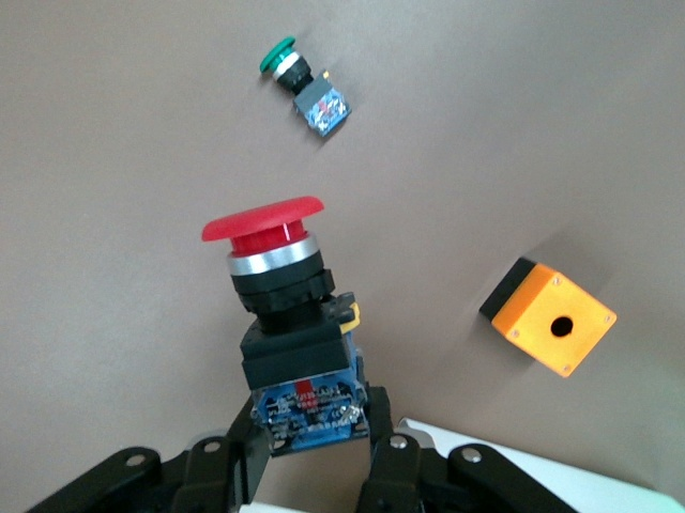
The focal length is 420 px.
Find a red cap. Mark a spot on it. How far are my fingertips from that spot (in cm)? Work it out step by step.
Where the fingertips would meet: pixel (317, 408), depth ≈ 16.4 cm
Red cap: pixel (270, 227), depth ≈ 12.2 cm
Ahead = object depth − fingertip depth = 12.2 − 16.4 = -4.2 cm
Right of the fingertips ≈ -1.1 cm
Down from the fingertips ≈ -6.9 cm
Distance = √(ahead² + right² + down²) = √((-4.2)² + (-1.1)² + (-6.9)²) = 8.2 cm
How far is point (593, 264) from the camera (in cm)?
42.1
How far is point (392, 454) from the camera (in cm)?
11.0
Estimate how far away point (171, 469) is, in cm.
11.2
